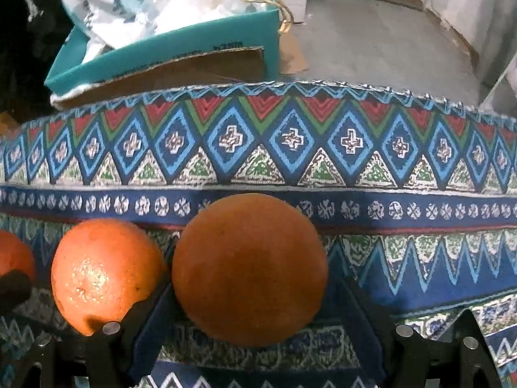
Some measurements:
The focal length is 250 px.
Check this for me: is the larger orange @ (x=249, y=271) wider than 2 in? True or false?
true
Tell me whether the blue patterned cloth @ (x=439, y=202) has to head closer to the camera or farther from the camera to reach the larger orange @ (x=249, y=271).
closer
Compared with the teal box @ (x=254, y=29), which side is the blue patterned cloth @ (x=439, y=202) on in the image, left or right?
right
The blue patterned cloth @ (x=439, y=202) is fixed in place; which horizontal direction should the larger orange @ (x=249, y=271) be shifted to reach it?
right
Judging by depth from the camera, is the teal box @ (x=254, y=29) closer or farther than the blue patterned cloth @ (x=439, y=202)?
farther
